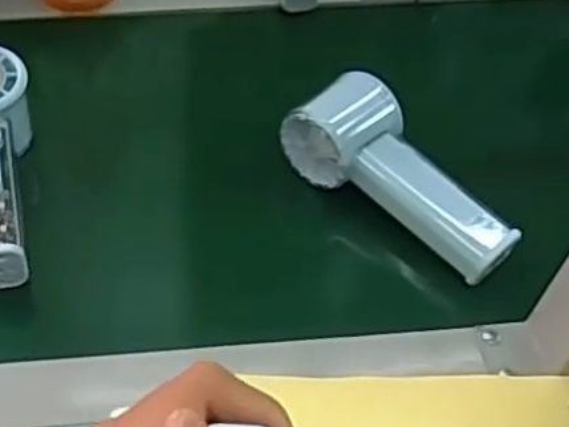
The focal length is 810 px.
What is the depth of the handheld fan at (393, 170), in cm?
49.2
